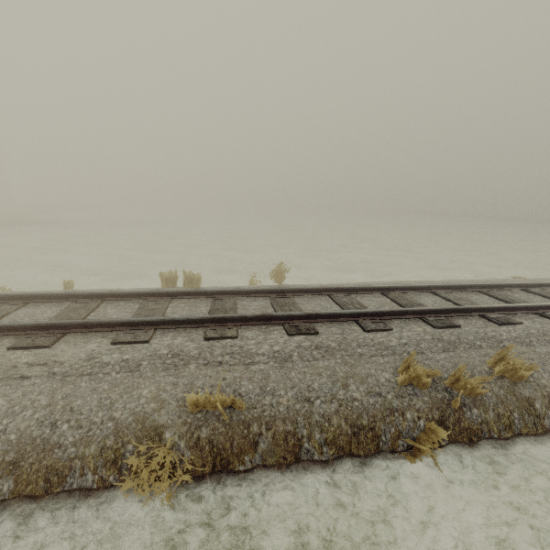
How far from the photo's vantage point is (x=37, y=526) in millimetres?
3001

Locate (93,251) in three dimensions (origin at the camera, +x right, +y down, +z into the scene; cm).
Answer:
(-1049, -136, 1713)

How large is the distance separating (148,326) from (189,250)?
14.4 m

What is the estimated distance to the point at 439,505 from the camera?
3.54m

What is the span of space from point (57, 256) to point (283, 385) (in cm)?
1661

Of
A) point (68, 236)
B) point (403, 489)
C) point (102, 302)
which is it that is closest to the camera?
point (403, 489)

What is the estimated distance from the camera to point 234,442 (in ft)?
11.3

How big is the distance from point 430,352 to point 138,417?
449cm

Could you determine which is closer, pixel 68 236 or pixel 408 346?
pixel 408 346

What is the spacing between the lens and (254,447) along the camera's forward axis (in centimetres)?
346

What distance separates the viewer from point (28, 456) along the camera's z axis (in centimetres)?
319

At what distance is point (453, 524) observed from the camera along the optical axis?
339 centimetres

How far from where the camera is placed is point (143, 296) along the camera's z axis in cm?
649

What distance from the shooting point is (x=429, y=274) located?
49.0 feet

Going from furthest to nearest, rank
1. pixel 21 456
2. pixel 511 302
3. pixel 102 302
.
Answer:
pixel 511 302 > pixel 102 302 > pixel 21 456

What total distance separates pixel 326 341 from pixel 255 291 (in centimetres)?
244

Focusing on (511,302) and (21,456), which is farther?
(511,302)

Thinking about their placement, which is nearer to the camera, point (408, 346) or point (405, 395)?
point (405, 395)

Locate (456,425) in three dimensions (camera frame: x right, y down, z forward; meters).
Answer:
(2.41, 2.00, 3.89)

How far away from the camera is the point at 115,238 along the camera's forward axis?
21252mm

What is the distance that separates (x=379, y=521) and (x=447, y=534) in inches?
29.6

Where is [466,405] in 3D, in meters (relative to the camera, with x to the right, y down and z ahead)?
(2.61, 1.78, 3.99)
